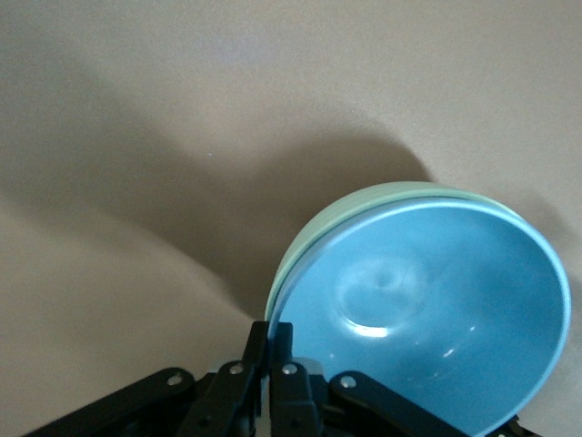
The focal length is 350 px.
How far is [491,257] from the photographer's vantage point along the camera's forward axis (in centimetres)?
16.5

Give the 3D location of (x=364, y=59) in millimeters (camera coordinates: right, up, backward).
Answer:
(33, 77, -166)

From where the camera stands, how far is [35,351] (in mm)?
210

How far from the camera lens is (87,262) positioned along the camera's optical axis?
0.19 metres

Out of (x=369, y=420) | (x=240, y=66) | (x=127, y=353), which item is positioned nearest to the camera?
(x=369, y=420)

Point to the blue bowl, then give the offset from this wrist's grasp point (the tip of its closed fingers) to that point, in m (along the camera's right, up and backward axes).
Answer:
[426,309], offset (0.084, 0.014, -0.031)

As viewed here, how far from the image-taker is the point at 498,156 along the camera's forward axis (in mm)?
190

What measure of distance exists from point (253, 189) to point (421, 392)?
0.14 metres

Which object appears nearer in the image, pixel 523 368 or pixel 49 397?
pixel 523 368

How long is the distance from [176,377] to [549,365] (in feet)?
0.51

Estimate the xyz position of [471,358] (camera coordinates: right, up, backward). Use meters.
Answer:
(0.092, -0.070, -0.181)

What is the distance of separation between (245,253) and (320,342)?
0.06m

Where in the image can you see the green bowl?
(364, 194)

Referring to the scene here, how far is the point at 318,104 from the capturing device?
6.76 inches

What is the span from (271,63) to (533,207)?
16.9 centimetres

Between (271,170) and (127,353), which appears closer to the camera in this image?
(271,170)

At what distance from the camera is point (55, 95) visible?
0.16 meters

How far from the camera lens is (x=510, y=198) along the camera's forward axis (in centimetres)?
20.1

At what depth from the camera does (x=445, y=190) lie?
13.9 cm
